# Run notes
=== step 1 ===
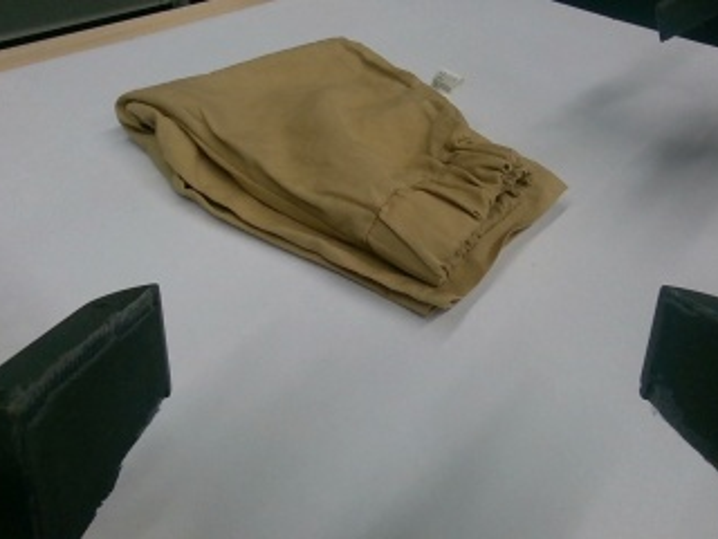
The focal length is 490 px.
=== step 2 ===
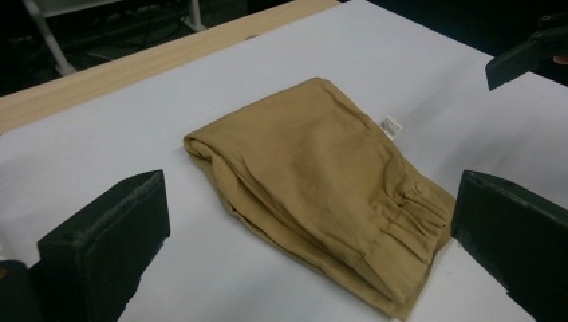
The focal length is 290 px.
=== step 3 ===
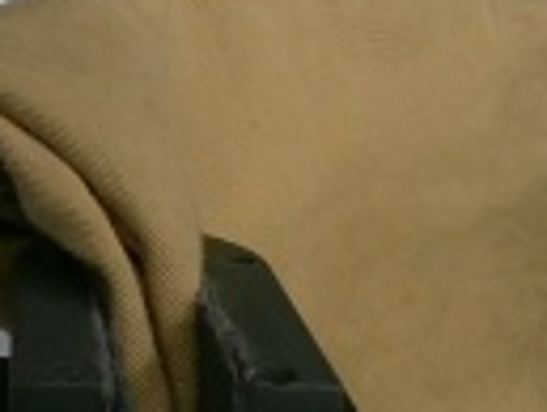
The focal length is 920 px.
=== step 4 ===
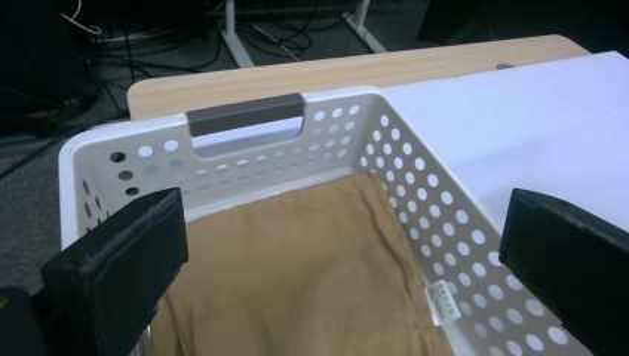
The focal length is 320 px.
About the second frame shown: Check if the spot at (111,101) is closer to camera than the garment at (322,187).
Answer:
no
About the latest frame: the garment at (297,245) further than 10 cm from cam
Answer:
yes
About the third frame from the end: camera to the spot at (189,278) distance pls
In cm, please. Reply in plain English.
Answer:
Looking through the camera, the spot at (189,278) is about 21.3 cm away.
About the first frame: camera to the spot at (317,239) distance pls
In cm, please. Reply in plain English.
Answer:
From where the picture was taken, the spot at (317,239) is about 22.8 cm away.
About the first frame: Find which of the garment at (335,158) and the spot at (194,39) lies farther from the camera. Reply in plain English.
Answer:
Measured from the camera, the farther of the garment at (335,158) and the spot at (194,39) is the spot at (194,39).
